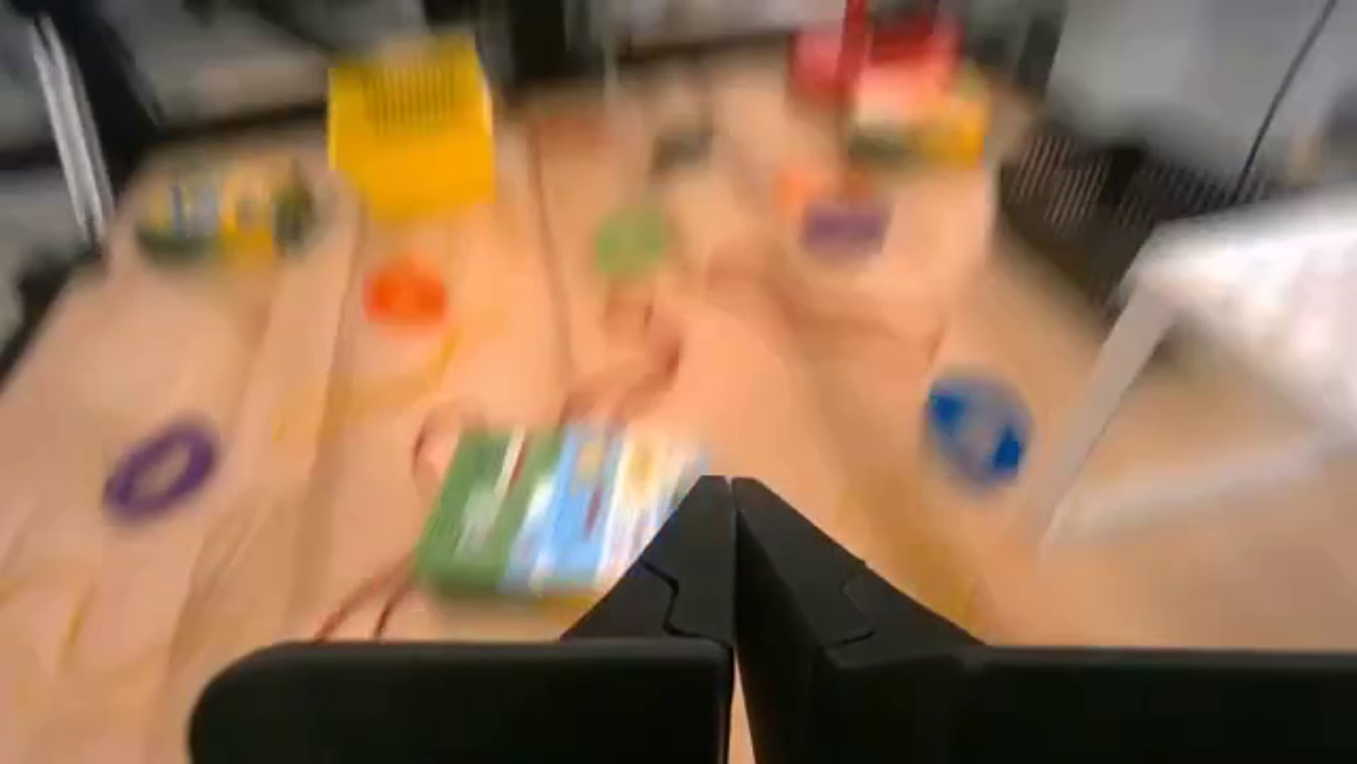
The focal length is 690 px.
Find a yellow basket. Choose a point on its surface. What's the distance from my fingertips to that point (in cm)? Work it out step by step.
Where the fingertips would meet: at (740, 502), depth ~ 10.9 cm
Yellow basket: at (378, 83), depth ~ 57.2 cm
Ahead = object depth - fingertip depth = 57.2 - 10.9 = 46.3 cm
Right of the fingertips ~ -25.8 cm
Down from the fingertips ~ -27.2 cm
Distance = sqrt(ahead**2 + right**2 + down**2) = sqrt(46.3**2 + (-25.8)**2 + (-27.2)**2) = 59.6 cm
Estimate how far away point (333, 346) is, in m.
0.407
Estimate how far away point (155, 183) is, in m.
0.572
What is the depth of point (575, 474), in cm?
29.2
